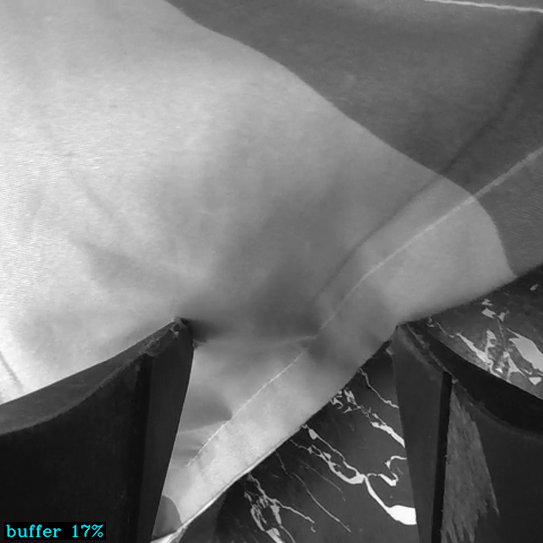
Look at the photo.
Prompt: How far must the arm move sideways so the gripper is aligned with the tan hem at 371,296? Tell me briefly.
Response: Close to 2 centimetres to the right.

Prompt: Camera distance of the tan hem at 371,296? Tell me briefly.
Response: 13 centimetres, roughly.

